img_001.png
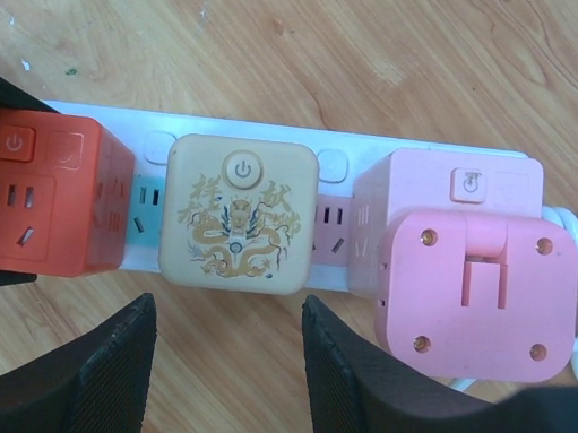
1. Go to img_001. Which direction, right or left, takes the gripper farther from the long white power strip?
Right
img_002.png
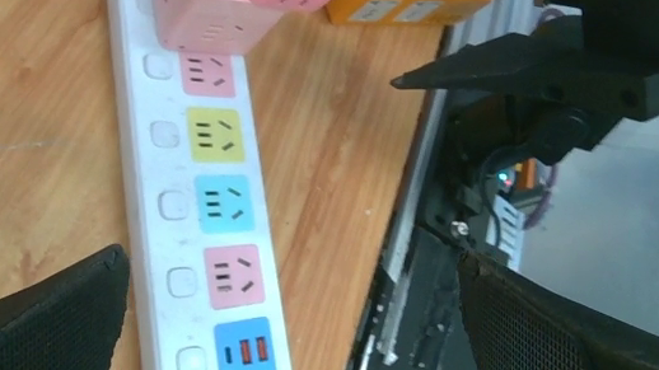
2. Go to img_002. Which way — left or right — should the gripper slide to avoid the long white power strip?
Right
